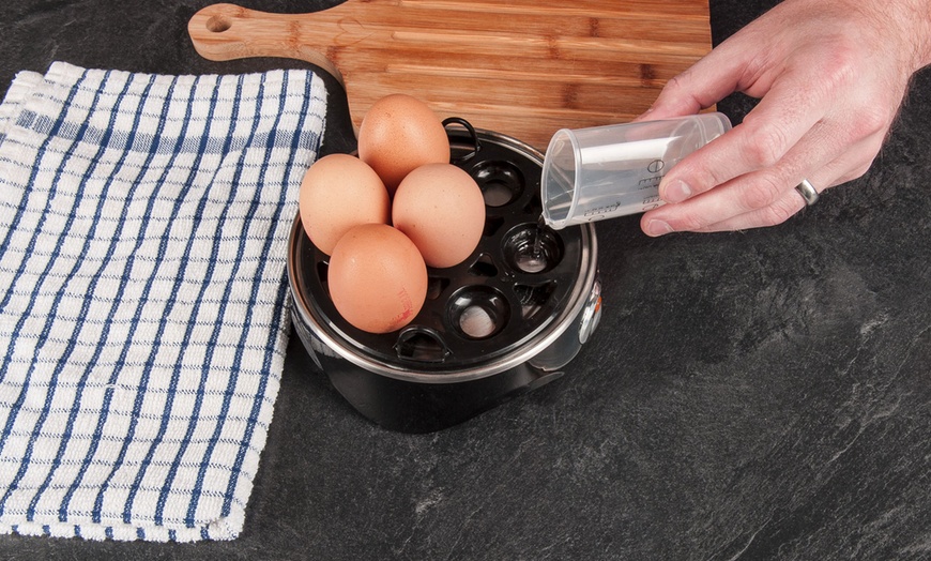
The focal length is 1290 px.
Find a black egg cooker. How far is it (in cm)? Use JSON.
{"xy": [463, 306], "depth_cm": 60.8}
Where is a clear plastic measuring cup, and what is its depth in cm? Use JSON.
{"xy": [617, 166], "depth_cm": 61.2}
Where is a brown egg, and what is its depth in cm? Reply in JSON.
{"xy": [377, 278], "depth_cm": 55.4}
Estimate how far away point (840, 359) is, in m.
0.649
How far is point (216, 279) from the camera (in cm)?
66.8
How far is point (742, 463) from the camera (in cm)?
61.7
